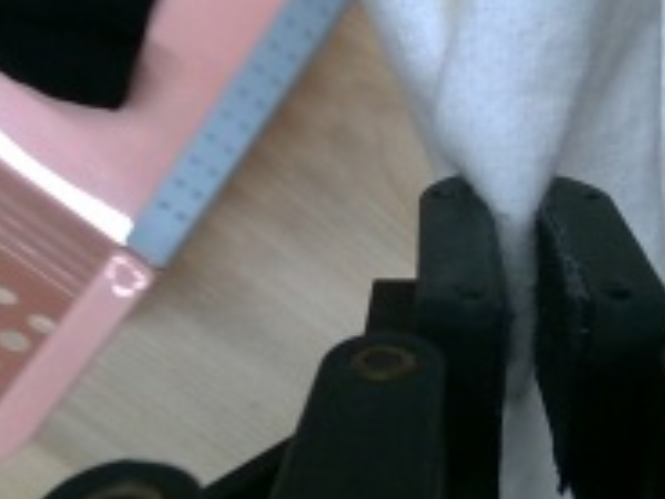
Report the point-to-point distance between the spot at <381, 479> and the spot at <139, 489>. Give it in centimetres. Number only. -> 1.8
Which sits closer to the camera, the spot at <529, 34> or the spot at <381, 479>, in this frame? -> spot at <381, 479>
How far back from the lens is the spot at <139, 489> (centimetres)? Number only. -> 6.2
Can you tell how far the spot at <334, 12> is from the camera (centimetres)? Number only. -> 16.3
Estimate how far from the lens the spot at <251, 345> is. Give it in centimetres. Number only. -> 26.6
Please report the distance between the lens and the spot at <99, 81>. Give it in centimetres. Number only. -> 24.7
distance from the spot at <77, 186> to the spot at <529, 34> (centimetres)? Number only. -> 20.3
